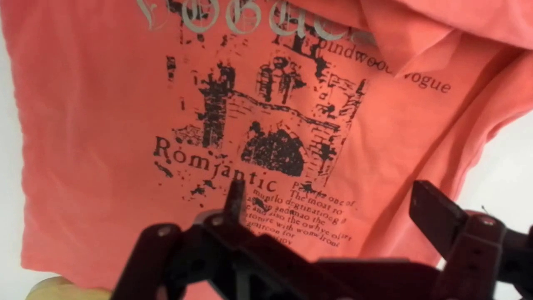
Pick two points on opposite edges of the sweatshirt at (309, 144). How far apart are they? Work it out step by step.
Actual span ~ 35.8 cm
Opposite edges: (23, 144), (485, 144)
Apparent span = 485 - 23 = 462 px
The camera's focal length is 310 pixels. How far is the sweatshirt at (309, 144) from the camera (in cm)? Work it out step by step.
Depth = focal length * actual span / apparent span = 310 * 35.8 / 462 = 24.0 cm
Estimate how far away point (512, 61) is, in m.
0.19
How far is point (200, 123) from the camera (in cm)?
22.9
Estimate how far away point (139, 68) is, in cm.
21.1
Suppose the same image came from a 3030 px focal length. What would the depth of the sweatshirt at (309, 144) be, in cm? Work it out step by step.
Depth = focal length * actual span / apparent span = 3030 * 35.8 / 462 = 234.8 cm
